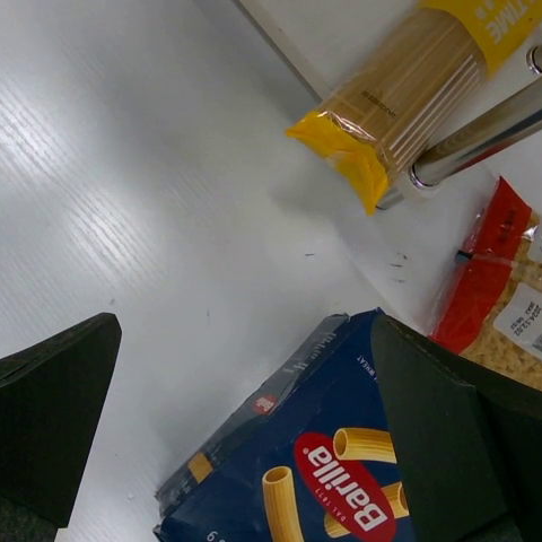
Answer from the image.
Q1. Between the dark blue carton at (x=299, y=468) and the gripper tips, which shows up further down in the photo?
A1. The dark blue carton at (x=299, y=468)

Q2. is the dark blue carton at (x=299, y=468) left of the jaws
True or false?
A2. False

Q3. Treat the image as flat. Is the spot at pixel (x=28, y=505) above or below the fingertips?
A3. Below

